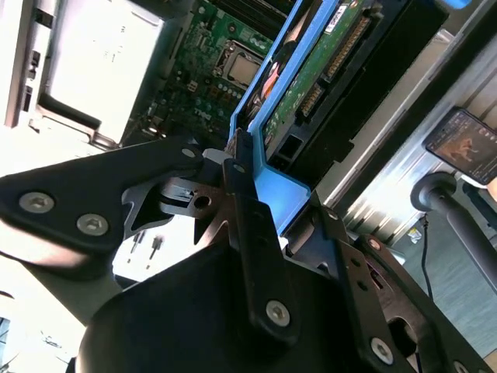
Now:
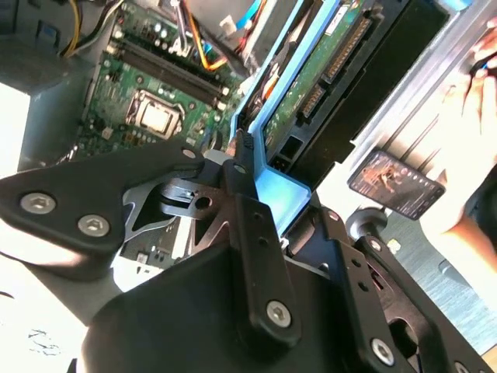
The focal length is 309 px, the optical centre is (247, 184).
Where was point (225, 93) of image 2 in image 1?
hidden
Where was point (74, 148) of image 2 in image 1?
[153, 104]
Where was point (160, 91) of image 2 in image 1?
[251, 41]
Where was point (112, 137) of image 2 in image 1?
[197, 91]
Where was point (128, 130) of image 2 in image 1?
[213, 84]
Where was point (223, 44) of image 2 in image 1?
out of view
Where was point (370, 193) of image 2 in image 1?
[444, 155]
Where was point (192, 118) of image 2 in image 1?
hidden
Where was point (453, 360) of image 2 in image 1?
on the gripper
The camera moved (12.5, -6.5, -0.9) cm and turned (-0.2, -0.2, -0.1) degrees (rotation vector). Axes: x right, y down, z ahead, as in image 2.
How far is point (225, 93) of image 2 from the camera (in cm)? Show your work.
Same point in image 1: hidden, so can't triangulate
Depth by eye ≈ 39.3 cm
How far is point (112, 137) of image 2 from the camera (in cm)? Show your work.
Same point in image 1: (197, 91)
Lens distortion: small
Without the rotation = (197, 91) rotated by (0.2, 0.2, 0.1) degrees = (198, 90)
Disparity in x = 198 - 112 = 86 px
Pixels from centre = 198 - 247 = -49 px
Depth = (focal length · move right - pixels from centre · move ahead) / disparity = (309 · 12.5 - (-49) · (-0.9)) / 86 = (3862.5 - 44.1) / 86 = 3818.4 / 86 = 44.4 cm
